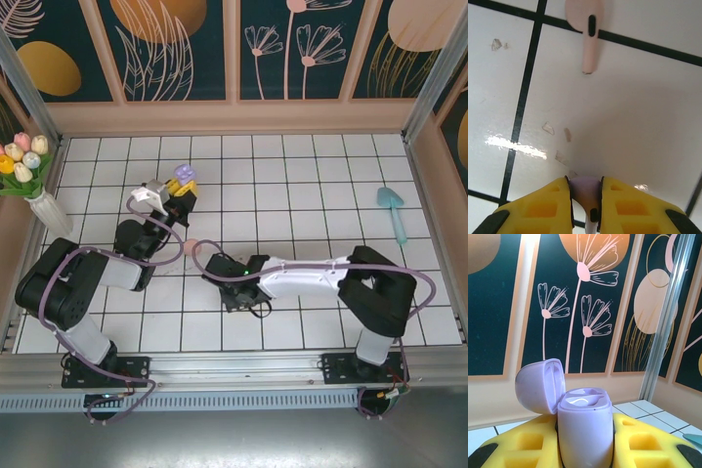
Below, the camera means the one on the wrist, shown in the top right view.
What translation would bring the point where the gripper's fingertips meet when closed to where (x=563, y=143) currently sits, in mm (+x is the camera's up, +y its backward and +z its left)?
(22, -7, 12)

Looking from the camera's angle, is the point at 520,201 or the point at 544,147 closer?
the point at 520,201

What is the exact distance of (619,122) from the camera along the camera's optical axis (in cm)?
9.6

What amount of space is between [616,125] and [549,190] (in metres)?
0.044

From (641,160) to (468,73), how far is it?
0.098 meters

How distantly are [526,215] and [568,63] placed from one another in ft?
0.216

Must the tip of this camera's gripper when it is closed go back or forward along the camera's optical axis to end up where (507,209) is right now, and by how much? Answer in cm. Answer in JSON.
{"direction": "back", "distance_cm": 3.0}

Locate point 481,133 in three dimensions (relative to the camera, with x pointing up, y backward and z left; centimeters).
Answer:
(-0.9, -10.1, 5.5)

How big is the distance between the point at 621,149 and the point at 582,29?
60 millimetres

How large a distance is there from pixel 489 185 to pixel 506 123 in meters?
0.038

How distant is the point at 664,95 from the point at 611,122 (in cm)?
2.8

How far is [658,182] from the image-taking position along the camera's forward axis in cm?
10.1

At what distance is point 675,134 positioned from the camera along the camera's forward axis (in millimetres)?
95

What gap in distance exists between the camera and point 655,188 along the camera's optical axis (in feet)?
0.333

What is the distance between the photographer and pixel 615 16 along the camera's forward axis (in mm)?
87

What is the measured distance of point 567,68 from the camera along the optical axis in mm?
92

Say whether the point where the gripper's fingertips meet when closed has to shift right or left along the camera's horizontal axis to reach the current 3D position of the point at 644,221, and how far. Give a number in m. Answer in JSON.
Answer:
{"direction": "right", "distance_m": 0.017}

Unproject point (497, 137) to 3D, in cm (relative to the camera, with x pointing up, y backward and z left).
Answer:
(-1.1, -10.1, 4.7)

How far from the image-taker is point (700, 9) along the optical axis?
3.32 inches

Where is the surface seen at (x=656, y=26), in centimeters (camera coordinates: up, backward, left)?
(4.1, -8.6, -3.2)

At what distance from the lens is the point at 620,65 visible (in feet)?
0.297

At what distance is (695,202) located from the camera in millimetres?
102

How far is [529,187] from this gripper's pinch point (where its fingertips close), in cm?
3.4

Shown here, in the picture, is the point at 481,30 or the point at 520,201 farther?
the point at 481,30

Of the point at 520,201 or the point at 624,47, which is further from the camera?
the point at 624,47
